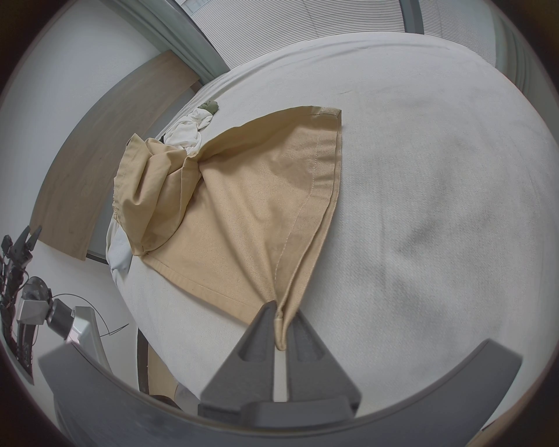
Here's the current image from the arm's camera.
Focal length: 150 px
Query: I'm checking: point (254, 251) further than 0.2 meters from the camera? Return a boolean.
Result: False
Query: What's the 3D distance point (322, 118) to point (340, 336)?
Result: 0.201 meters
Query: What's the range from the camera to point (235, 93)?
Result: 0.375 meters or so.
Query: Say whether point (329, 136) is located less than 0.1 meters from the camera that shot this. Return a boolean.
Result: False
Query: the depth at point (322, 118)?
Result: Close to 0.142 meters.
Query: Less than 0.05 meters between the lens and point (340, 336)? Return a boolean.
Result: False
